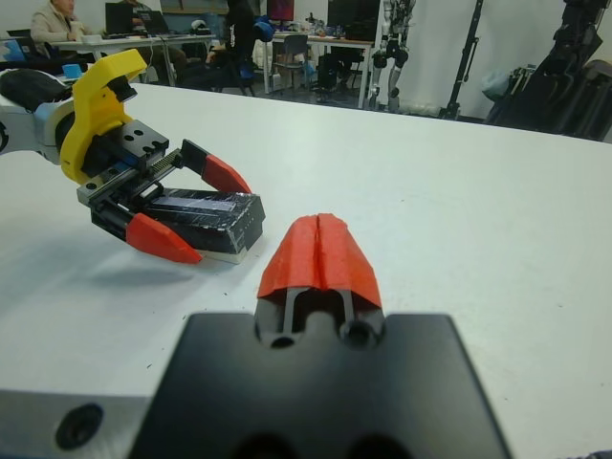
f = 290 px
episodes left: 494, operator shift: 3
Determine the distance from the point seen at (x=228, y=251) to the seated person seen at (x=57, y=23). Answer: Estimated: 328.8 centimetres.
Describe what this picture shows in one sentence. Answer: A robot arm with red-tipped fingers holds a dark block-shaped object on a white table, with another red-tipped gripper in the foreground and people at desks in the background.
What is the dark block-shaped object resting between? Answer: The other gripper's red-tipped fingers
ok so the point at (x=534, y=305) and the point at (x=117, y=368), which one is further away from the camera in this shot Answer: The point at (x=534, y=305) is the farther one.
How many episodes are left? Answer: 494 episodes
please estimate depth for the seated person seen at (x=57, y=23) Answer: It's 215.3 centimetres away.
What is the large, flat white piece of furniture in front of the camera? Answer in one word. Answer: Table
